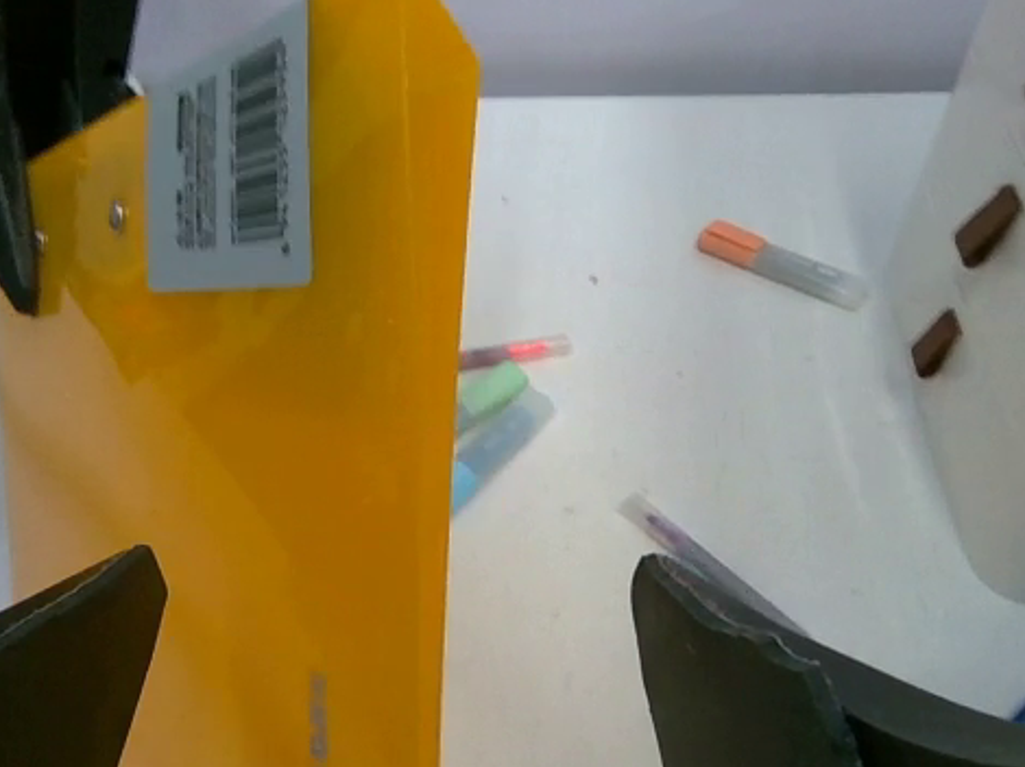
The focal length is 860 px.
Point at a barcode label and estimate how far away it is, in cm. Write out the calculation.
Position in the image: (232, 147)
Edge pixels: (228, 49), (228, 288)
Size in pixels = 288 - 49 = 239 px
Real size ~ 4.1 cm
Depth = focal length * real size / size in pixels = 860 * 4.1 / 239 = 14.8 cm
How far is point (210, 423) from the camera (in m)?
0.173
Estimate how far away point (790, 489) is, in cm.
47.1
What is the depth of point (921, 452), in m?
0.475
